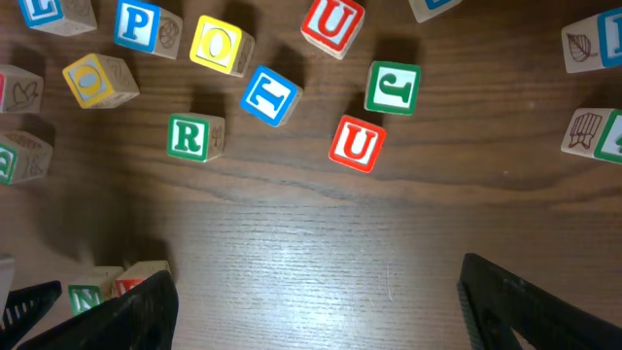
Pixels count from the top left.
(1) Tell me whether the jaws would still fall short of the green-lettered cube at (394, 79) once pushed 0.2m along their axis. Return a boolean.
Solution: false
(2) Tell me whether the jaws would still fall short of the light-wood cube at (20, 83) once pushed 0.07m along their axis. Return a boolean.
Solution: true
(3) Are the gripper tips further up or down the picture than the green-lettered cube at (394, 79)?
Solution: down
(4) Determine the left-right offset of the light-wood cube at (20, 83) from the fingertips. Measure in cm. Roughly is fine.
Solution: left: 22
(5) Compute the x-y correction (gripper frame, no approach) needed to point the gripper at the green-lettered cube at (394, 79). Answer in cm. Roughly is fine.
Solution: right: 5, up: 4
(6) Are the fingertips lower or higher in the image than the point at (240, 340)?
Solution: higher
